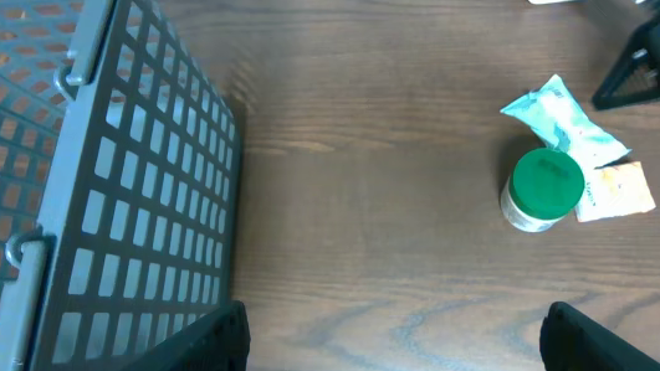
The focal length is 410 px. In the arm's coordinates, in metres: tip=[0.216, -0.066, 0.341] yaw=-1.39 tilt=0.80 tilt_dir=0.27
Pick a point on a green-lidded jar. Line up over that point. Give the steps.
Green-lidded jar: at (545, 187)
Going straight down, the gripper lands at: (417, 326)
Error right in the picture ≈ 0.119 m
Error up in the picture ≈ 0.119 m
Picture right, in the arm's axes = (cos(yaw), sin(yaw)) = (cos(-1.39), sin(-1.39)) = (0.180, -0.984)
Picture up, in the arm's axes = (-sin(yaw), cos(yaw)) = (0.984, 0.180)
Move = error right × picture right + error up × picture up = 0.119 × (0.180, -0.984) + 0.119 × (0.984, 0.180) = (0.139, -0.096) m
Goal = tip + move = (0.216, -0.066) + (0.139, -0.096) = (0.355, -0.162) m
Distance to move = √(0.139² + (-0.096)²) = 0.169 m
Lined up already (within 0.02 m)? 0.169 ≥ 0.02, so no
